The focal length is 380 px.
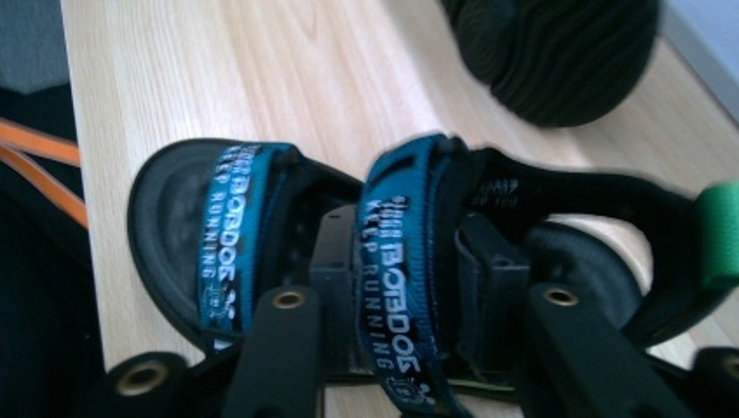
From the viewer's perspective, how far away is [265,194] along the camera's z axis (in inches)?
4.03

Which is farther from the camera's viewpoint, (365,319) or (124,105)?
(124,105)

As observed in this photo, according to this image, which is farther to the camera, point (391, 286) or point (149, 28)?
point (149, 28)

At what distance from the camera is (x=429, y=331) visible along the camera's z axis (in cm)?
7.4

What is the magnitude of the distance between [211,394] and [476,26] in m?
0.179

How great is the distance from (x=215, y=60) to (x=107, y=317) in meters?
0.133

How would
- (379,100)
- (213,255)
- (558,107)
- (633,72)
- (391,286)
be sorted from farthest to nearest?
(379,100)
(558,107)
(633,72)
(213,255)
(391,286)

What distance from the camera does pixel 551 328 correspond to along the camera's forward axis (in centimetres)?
6.0

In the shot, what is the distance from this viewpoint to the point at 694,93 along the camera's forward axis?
7.68 inches

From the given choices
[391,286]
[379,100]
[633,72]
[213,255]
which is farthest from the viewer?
[379,100]

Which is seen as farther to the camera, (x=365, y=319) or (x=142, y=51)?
(x=142, y=51)

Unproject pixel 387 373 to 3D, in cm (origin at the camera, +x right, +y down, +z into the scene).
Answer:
(0.4, 3.4, 7.9)

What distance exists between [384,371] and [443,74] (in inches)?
6.33

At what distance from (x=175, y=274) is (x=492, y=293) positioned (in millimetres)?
105

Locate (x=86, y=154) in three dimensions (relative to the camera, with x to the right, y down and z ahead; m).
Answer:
(-0.134, -0.026, 0.179)

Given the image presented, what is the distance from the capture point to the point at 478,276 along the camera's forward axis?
0.075m

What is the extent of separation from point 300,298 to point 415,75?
15.7cm

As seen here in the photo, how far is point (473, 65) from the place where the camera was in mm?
190

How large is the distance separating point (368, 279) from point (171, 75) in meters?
0.175

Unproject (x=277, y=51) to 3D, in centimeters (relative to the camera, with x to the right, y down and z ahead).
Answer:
(-4.8, -8.3, 20.0)

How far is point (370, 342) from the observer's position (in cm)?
7.7

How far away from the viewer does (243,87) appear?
19.2cm

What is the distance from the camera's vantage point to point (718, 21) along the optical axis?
0.650 feet
